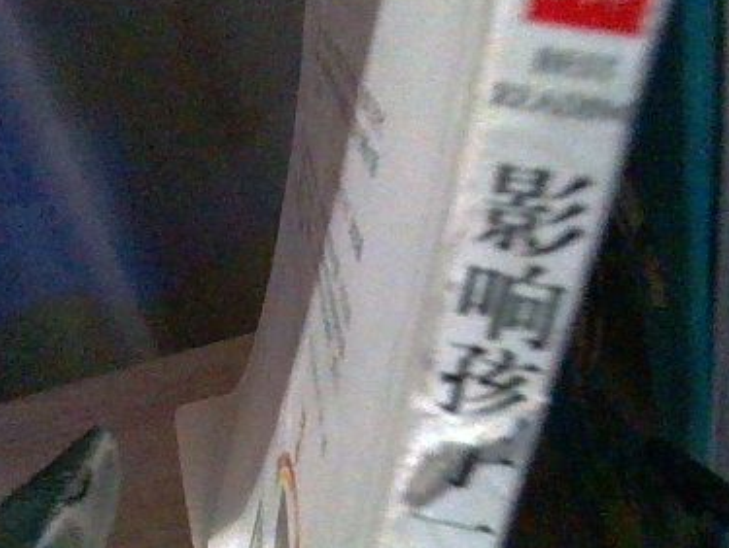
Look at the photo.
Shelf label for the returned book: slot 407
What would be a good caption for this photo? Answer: A blurry close-up of an upright book with dark Chinese lettering, standing on a brown surface.
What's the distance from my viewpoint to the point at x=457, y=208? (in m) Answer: 0.058 m
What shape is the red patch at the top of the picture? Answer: Roughly rectangular
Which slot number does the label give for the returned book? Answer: Slot 407
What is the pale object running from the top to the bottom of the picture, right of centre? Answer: It is a white book with Chinese characters on its spine.
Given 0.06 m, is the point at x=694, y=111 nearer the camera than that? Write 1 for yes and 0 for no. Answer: 0
